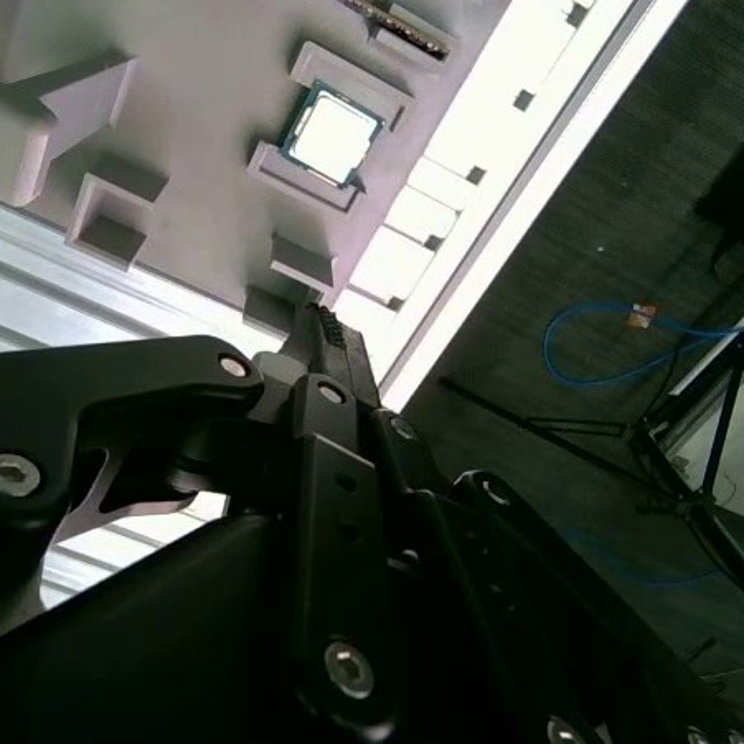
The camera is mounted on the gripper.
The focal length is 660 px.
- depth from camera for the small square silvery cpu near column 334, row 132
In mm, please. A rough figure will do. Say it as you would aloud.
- three hundred four millimetres
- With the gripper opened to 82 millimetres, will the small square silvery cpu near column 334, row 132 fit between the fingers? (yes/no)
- yes
